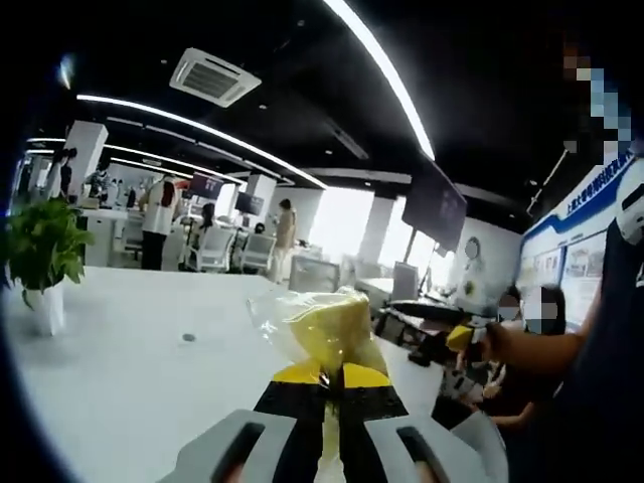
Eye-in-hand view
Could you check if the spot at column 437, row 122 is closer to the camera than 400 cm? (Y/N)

Y

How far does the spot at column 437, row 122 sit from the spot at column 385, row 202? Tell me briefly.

Roughly 290 cm in a straight line.

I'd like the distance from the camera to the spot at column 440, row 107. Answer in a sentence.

The camera is 159 cm from the spot at column 440, row 107.

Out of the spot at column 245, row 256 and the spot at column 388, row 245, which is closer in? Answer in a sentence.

The spot at column 245, row 256 is the nearer one.

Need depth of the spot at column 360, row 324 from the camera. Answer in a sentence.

It's 13 cm away.

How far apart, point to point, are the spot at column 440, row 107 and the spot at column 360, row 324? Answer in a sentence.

It comes to 246 cm.

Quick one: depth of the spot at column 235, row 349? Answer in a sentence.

It's about 50 cm away.

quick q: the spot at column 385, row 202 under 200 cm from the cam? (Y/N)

N

